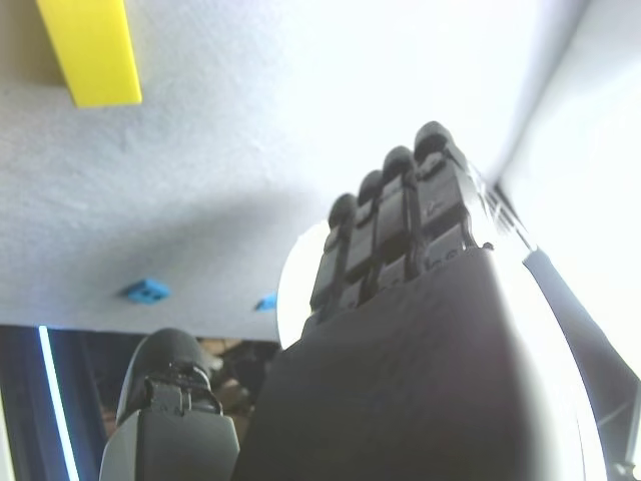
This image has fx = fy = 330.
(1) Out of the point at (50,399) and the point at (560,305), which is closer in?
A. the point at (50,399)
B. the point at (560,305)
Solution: A. the point at (50,399)
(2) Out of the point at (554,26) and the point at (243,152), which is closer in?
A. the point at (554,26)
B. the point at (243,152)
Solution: B. the point at (243,152)
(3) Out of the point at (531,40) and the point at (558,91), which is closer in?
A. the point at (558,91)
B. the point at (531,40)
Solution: B. the point at (531,40)
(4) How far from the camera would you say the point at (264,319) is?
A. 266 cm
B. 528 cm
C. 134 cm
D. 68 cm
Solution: D. 68 cm
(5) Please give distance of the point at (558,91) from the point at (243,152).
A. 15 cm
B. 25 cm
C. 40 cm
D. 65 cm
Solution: C. 40 cm
